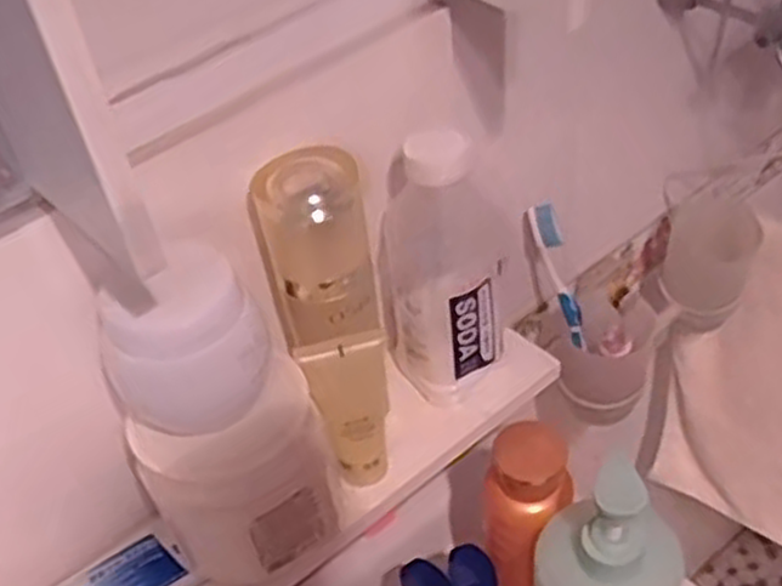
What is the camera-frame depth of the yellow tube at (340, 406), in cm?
49.4
